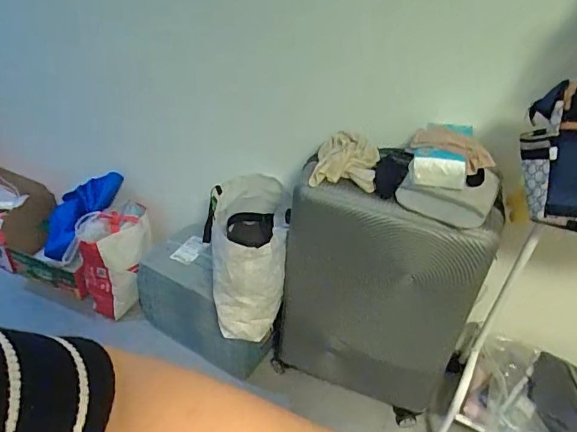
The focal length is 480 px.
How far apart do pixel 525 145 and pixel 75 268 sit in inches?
58.03

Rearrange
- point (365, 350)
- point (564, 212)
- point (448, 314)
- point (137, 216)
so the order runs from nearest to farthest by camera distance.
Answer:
point (564, 212), point (448, 314), point (365, 350), point (137, 216)

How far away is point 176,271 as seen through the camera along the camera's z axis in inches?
61.36

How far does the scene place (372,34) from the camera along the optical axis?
75.8cm

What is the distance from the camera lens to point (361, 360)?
141.7 centimetres

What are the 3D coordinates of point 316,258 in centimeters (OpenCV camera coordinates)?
(7.5, 11.1, 125.6)

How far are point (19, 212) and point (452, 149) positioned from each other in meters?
1.779

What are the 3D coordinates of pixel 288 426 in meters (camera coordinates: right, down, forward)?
(0.000, 0.123, 0.279)

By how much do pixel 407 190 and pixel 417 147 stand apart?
0.093m

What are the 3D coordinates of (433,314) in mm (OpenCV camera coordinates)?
(378, 255, 1243)

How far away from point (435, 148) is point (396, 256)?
0.277 m

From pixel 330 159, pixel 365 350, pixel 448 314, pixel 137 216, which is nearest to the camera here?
pixel 330 159

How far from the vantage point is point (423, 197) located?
3.346 feet

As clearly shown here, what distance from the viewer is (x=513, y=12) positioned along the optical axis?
2.917 ft

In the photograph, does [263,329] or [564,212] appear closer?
[564,212]

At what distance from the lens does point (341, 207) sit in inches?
42.74

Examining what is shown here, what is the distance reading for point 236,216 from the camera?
1.499 metres

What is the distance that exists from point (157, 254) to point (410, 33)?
3.648 ft

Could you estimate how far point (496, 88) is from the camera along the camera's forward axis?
1098 mm

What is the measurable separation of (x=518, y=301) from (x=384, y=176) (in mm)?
850

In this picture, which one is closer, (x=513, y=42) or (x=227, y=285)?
(x=513, y=42)

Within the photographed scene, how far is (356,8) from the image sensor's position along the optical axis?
63.5 centimetres

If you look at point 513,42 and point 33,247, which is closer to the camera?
point 513,42
